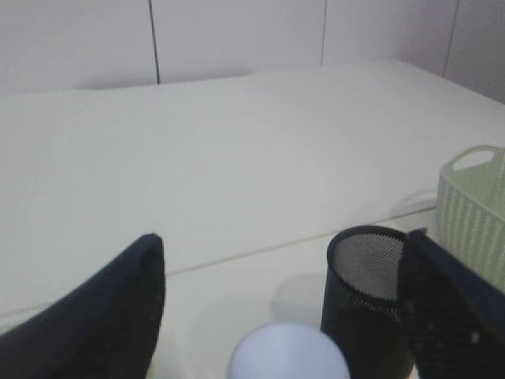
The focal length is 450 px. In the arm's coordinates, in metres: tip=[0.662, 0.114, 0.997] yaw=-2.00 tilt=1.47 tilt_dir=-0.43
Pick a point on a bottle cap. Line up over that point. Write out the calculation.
Bottle cap: pixel (286, 361)
Going straight down, the gripper lands at: (272, 365)
Offset right in the picture ~ 0.005 m
Offset up in the picture ~ 0.002 m
Picture right, in the arm's axes = (cos(yaw), sin(yaw)) = (cos(-2.00), sin(-2.00)) = (-0.416, -0.909)
Picture up, in the arm's axes = (-sin(yaw), cos(yaw)) = (0.909, -0.416)
Move = offset right * picture right + offset up * picture up = 0.005 * (-0.416, -0.909) + 0.002 * (0.909, -0.416) = (0.000, -0.005) m
Goal = tip + move = (0.662, 0.114) + (0.000, -0.005) = (0.662, 0.109) m
Distance to move = sqrt(0.000**2 + (-0.005)**2) = 0.005 m
Lined up already (within 0.02 m)? 0.005 < 0.02, so yes
